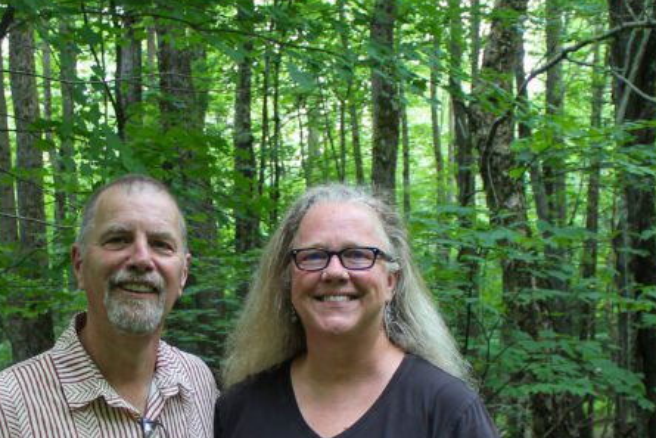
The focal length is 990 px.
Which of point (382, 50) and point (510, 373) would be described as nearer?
point (382, 50)

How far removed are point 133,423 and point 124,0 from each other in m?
2.71

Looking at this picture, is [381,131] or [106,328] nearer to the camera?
[106,328]

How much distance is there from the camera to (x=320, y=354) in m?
2.26

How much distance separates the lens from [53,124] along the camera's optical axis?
4.82m

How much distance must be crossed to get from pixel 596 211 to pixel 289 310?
12890 millimetres

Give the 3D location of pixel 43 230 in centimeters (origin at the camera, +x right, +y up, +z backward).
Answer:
(-181, -7, -620)

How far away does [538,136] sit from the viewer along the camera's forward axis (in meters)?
5.76

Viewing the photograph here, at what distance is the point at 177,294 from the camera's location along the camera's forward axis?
2270mm

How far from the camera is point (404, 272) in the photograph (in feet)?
8.03

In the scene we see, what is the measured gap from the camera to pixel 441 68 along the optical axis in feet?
17.2

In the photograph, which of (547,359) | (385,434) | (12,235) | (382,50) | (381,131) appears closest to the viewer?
(385,434)

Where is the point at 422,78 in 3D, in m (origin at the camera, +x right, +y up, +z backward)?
(0.49, 0.73, -5.34)

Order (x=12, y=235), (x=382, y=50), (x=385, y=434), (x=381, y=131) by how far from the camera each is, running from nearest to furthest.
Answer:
(x=385, y=434)
(x=382, y=50)
(x=381, y=131)
(x=12, y=235)

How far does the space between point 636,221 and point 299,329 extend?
952 cm

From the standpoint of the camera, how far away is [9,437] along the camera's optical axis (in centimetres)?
203

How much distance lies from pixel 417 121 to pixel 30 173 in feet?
71.4

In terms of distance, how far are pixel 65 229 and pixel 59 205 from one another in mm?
1644

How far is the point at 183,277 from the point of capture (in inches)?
92.4

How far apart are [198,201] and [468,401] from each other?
354 centimetres

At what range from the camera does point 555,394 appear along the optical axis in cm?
793

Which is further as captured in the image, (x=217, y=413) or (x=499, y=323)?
(x=499, y=323)

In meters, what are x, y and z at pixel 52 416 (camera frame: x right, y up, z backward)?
(-0.59, -0.43, -2.08)
